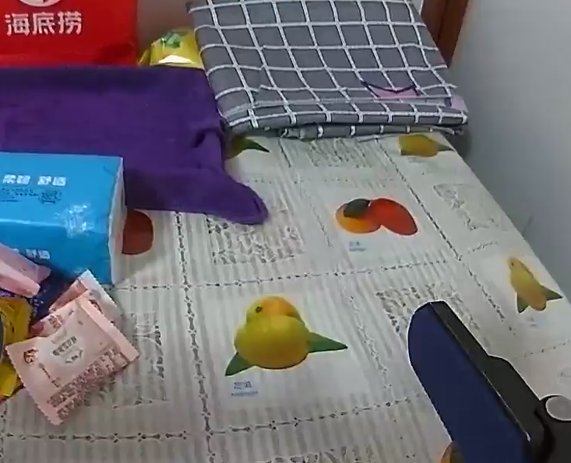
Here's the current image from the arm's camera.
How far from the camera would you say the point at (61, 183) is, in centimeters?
The camera is 32.0 centimeters from the point at (61, 183).
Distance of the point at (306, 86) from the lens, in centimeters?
It's 55.2 centimeters away.
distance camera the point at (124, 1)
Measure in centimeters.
I'd estimate 47.7 centimeters.
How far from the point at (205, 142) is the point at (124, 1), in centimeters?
Around 20.4 centimeters.
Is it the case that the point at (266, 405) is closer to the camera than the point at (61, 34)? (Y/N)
Y.
